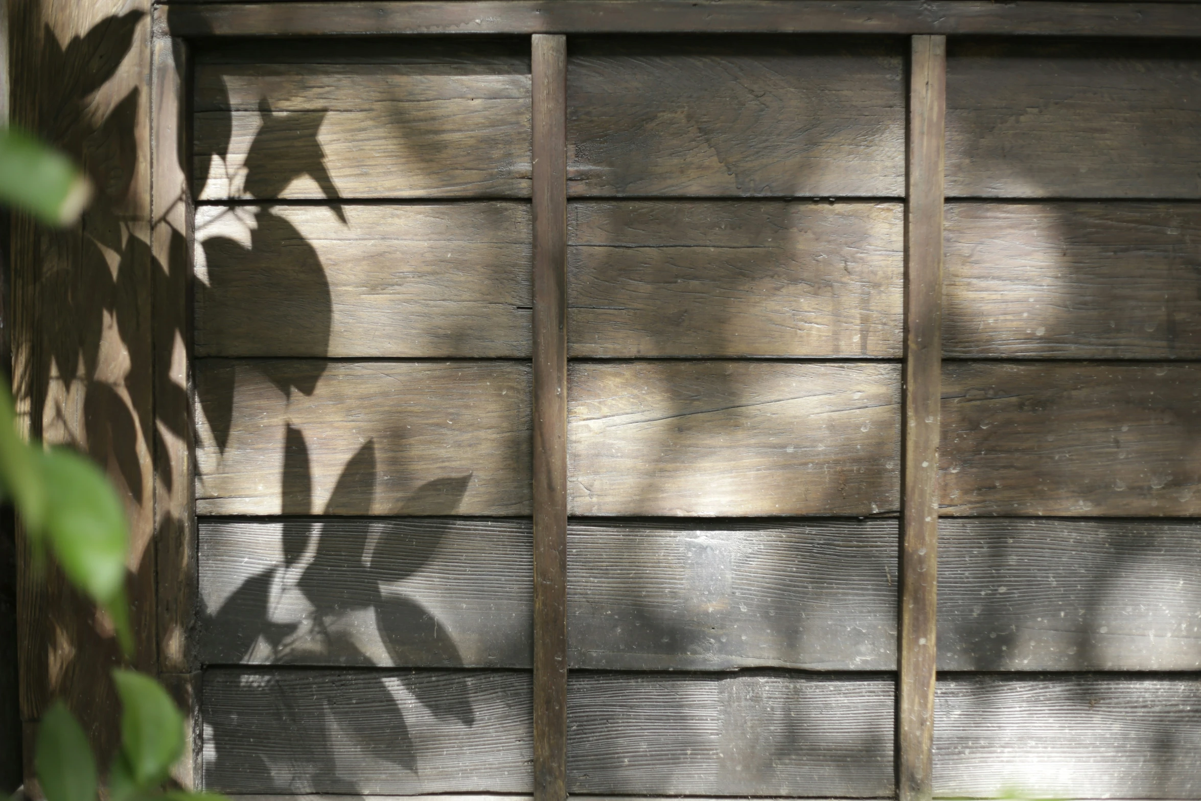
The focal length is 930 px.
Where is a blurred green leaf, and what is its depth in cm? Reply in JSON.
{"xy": [148, 727], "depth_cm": 52.2}
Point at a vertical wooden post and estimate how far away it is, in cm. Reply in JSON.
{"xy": [174, 382], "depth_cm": 122.2}
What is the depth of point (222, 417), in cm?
124.7
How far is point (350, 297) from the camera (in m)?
1.238
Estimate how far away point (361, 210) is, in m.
1.238
